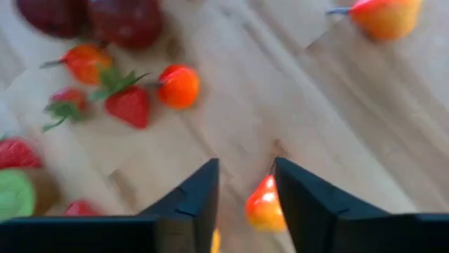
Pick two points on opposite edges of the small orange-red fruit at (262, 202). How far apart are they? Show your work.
Physical size ≈ 2.9 cm
Opposite edges: (258, 186), (269, 231)
Size in the image = √((269 − 258)² + (231 − 186)²) = 46 px
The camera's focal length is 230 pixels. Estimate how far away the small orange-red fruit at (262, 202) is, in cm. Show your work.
Depth = focal length × physical size ÷ size in the image = 230 × 2.9 ÷ 46 = 14.5 cm
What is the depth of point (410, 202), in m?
0.150
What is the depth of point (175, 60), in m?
0.179
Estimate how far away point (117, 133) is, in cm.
18.9
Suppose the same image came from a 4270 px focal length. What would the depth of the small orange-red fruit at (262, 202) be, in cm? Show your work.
Depth = focal length × physical size ÷ size in the image = 4270 × 2.9 ÷ 46 = 269.2 cm
